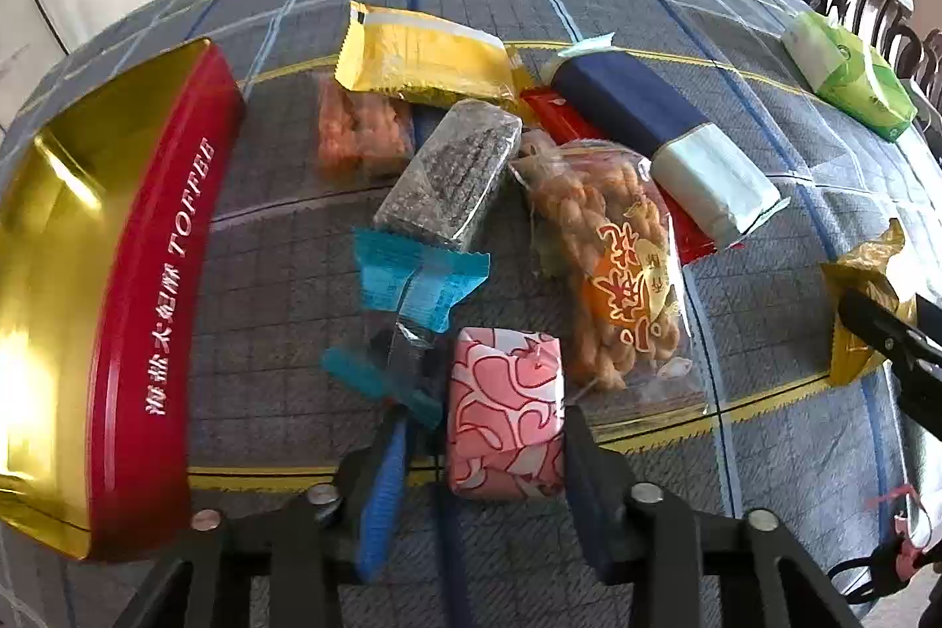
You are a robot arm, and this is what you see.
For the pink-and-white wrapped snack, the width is 32 mm.
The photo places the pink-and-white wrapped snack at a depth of 104 mm.
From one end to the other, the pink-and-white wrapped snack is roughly 48 mm.
